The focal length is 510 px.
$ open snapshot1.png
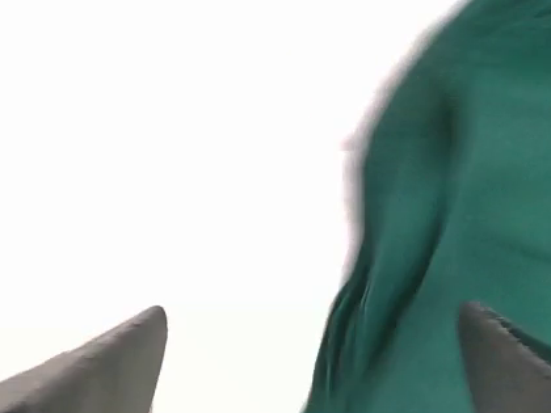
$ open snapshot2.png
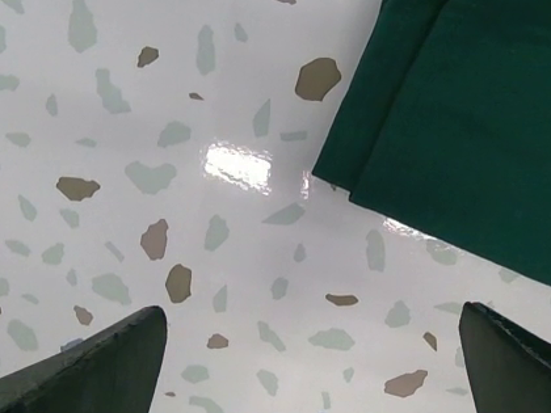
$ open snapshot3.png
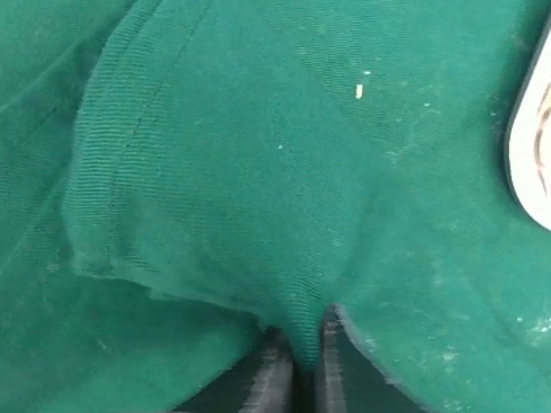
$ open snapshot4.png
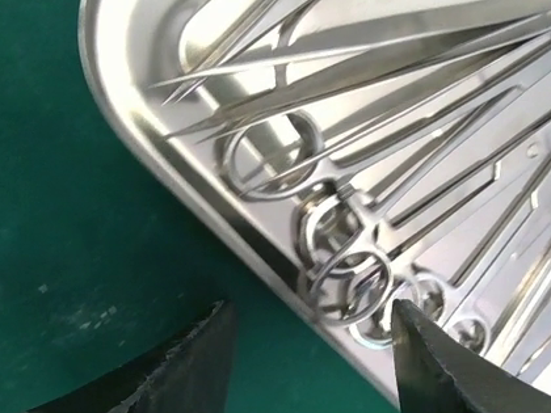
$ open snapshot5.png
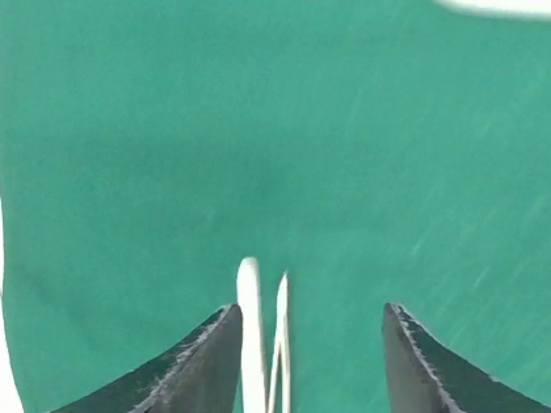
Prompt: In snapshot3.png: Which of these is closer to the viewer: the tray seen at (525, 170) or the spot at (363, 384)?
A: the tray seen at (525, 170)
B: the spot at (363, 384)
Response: B: the spot at (363, 384)

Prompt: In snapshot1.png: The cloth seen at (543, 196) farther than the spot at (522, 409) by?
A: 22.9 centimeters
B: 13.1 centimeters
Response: B: 13.1 centimeters

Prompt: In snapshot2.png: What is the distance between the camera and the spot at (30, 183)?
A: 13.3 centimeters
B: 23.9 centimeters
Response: B: 23.9 centimeters

